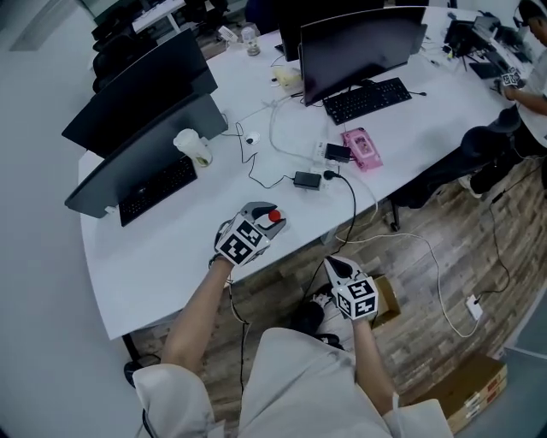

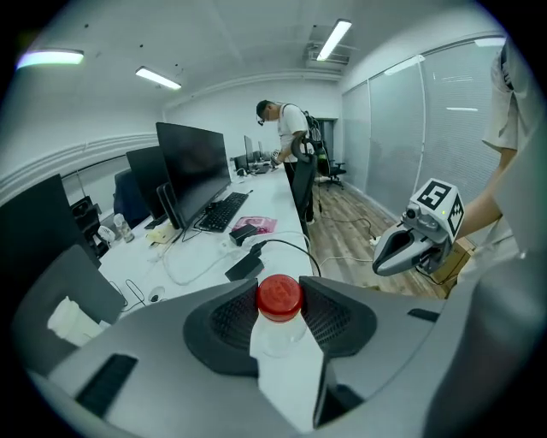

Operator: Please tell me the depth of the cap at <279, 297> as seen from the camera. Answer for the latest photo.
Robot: 3.3 inches
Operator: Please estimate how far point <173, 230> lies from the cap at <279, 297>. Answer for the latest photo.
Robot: 27.5 inches
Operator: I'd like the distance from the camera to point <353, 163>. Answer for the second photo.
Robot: 105.3 inches
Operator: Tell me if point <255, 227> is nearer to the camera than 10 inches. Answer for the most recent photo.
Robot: no
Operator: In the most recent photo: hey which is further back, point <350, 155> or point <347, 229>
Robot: point <350, 155>
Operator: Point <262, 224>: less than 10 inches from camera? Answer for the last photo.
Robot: no
